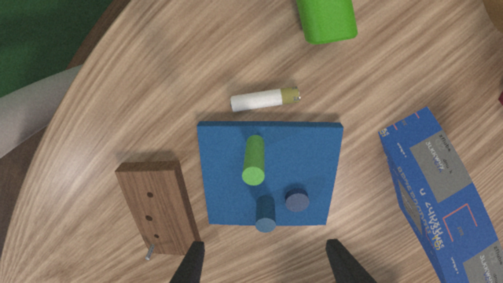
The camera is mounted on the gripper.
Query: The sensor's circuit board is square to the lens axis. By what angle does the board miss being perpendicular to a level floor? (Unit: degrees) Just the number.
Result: 64
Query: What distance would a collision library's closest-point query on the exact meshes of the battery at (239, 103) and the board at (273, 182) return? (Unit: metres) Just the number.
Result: 0.009
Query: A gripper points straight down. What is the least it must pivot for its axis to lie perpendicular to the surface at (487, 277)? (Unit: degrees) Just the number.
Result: 55
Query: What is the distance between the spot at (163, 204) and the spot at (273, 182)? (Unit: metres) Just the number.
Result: 0.092
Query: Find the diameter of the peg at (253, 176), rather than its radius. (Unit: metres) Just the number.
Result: 0.012
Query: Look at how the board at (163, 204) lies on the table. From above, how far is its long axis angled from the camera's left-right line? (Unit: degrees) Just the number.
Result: 85
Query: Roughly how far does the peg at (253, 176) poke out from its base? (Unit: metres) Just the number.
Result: 0.041
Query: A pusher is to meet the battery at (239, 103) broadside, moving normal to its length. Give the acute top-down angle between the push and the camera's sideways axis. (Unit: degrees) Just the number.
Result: 75
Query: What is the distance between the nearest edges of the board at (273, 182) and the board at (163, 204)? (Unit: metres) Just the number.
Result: 0.015
